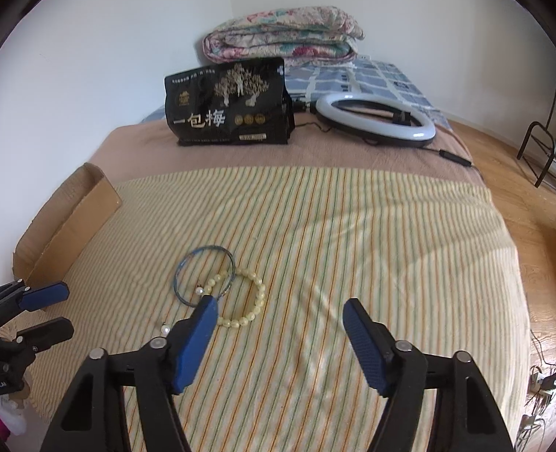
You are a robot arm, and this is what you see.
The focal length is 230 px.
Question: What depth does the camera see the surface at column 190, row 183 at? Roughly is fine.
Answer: 32 cm

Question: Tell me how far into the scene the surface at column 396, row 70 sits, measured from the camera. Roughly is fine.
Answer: 87 cm

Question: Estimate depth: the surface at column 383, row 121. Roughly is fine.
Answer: 39 cm

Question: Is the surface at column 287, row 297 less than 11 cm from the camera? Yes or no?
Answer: no

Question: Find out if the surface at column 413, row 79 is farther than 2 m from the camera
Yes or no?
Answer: no

